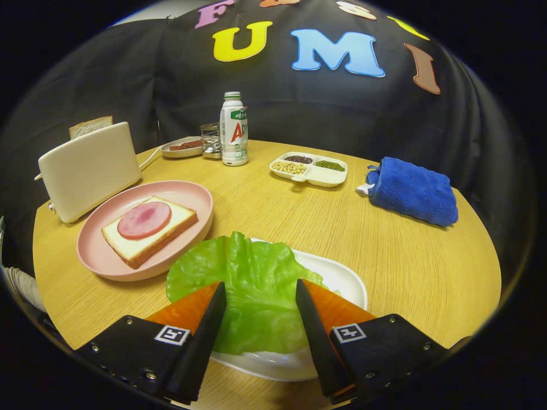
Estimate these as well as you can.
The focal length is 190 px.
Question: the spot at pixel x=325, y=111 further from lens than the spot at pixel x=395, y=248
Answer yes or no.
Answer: Yes.

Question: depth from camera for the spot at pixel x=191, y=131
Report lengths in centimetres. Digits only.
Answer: 80.2

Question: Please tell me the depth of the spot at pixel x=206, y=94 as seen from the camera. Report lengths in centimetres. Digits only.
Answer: 68.9

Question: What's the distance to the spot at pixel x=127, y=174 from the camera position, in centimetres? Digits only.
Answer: 32.5

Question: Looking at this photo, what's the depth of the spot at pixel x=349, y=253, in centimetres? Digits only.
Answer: 21.6

